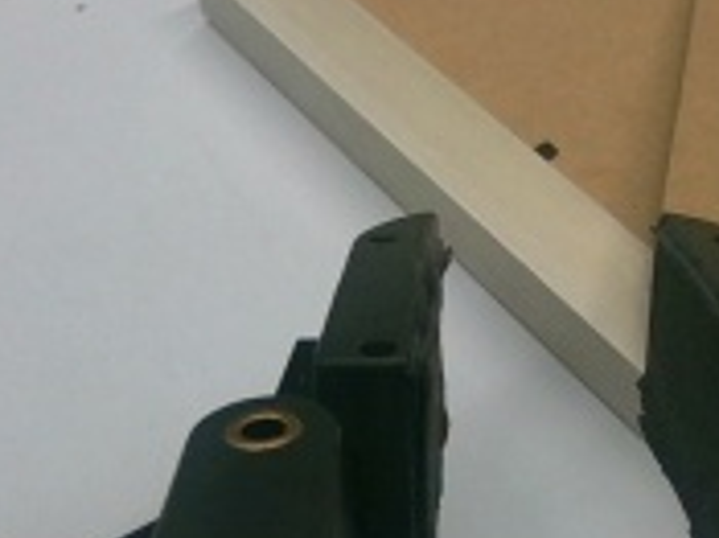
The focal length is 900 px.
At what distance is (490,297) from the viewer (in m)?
0.189

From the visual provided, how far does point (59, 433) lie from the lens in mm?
179

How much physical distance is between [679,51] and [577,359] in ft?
0.293

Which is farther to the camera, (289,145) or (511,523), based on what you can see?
(289,145)

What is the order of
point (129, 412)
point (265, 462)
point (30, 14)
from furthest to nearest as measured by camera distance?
point (30, 14), point (129, 412), point (265, 462)

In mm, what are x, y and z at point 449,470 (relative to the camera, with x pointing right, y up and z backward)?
(17, -38, -165)

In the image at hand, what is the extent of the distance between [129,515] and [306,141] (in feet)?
0.326

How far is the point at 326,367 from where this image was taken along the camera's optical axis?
0.083 m

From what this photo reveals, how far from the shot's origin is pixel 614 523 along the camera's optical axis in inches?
6.08

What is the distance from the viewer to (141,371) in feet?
0.612

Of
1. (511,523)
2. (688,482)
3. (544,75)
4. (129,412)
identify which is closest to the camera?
(688,482)

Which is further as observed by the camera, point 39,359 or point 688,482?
point 39,359

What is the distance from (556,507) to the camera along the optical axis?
0.158 m

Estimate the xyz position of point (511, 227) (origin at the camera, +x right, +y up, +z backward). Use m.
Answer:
(0.031, 0.008, -0.179)

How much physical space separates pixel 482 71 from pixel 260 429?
151 millimetres

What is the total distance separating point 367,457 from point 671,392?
0.041m

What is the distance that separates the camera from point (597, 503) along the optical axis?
157 millimetres

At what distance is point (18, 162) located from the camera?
22.8 centimetres

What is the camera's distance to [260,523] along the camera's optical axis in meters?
0.067

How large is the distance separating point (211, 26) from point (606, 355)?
0.151 m

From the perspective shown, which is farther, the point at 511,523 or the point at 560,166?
the point at 560,166

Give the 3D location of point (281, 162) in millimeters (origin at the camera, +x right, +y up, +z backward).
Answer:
(-18, 25, -220)
